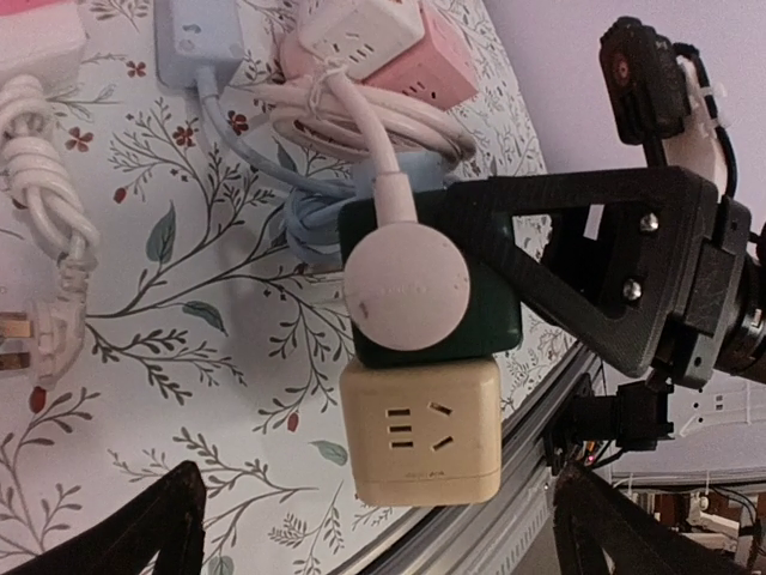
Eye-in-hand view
Prompt: Which way, up or down in its own camera frame, should the end effector shift to point directly at the pale pink plug at (435, 72)?
Response: up

Prompt: Measure how far the beige cube adapter is from the gripper's fingertips. Measure in m. Digits only.
Response: 0.041

Prompt: Determine if the end effector, advanced 0.1 m along its pointing direction, would still be short of the dark green socket cube. Answer yes or no.
Response: no

Prompt: the move, not forward, that aims the claw at the dark green socket cube (m)? Digits only. Count right and down as positive.
Response: +0.034, -0.020

Prompt: Determine the left-right offset of the pale pink plug at (435, 72) from the fingertips. Measure in m. Digits only. Positive means right.
Response: +0.033

Prompt: For this image, determine the depth of the pale pink plug at (435, 72). Measure in m. Digits only.
Response: 0.225

